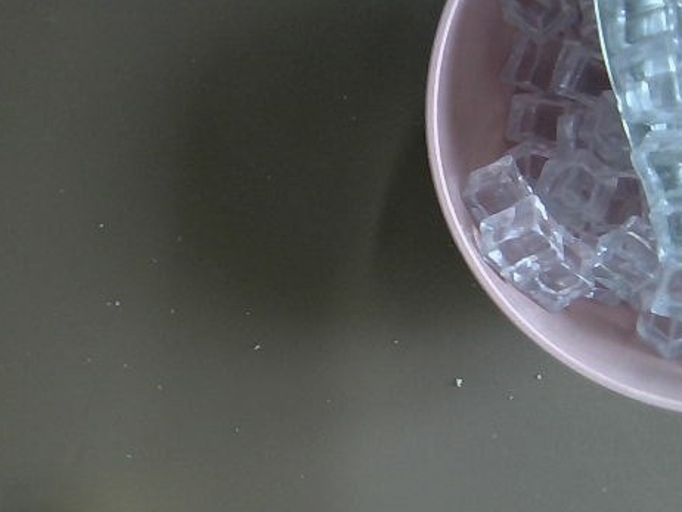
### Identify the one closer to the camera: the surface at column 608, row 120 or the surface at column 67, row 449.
The surface at column 608, row 120.

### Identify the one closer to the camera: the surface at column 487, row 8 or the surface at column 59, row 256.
The surface at column 487, row 8.

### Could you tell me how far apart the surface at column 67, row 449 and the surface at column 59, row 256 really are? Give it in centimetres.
10.2 cm.

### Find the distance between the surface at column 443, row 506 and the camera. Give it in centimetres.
34.7 cm.

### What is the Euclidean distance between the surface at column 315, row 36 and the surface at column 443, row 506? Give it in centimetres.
24.0 cm.

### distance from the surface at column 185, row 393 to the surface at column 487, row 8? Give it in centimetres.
23.0 cm.

